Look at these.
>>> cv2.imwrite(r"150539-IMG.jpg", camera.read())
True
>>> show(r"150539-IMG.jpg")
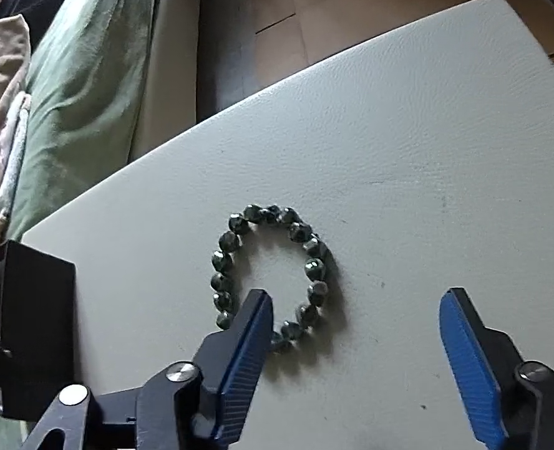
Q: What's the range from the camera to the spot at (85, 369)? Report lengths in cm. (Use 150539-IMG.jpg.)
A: 22.6 centimetres, roughly.
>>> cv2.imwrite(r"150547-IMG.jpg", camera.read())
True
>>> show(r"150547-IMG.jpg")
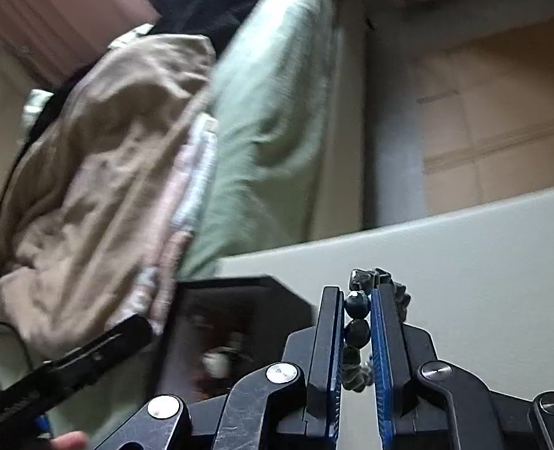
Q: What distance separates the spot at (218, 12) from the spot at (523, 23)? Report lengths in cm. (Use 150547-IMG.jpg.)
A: ~94.1 centimetres
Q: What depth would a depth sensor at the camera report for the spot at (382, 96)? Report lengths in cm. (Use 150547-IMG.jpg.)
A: 112.2 centimetres, roughly.
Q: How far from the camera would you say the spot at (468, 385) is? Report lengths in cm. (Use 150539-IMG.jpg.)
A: About 7.3 centimetres.
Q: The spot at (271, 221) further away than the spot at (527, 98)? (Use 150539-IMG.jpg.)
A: Yes
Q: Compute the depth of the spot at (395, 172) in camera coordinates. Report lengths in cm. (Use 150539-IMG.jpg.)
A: That's 15.6 centimetres.
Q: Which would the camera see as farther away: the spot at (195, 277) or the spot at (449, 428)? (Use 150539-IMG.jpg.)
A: The spot at (195, 277) is further away.
